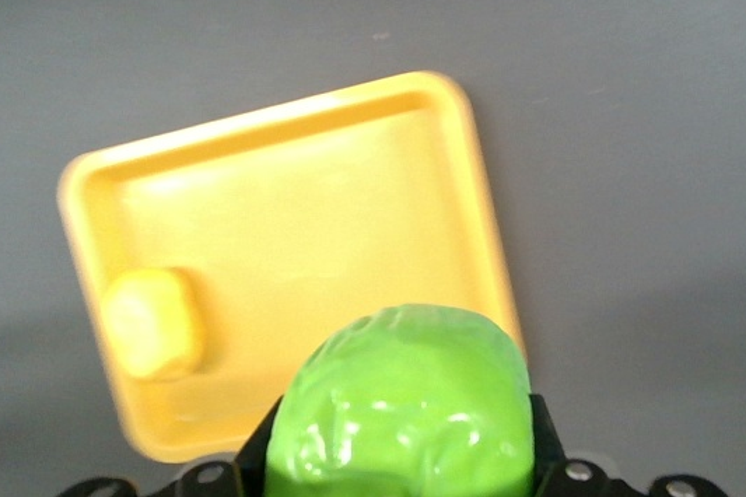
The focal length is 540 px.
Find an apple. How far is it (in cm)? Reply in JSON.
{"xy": [399, 430], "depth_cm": 10.5}
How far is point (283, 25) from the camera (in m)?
0.43
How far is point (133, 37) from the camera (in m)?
0.44
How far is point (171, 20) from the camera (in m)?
0.43
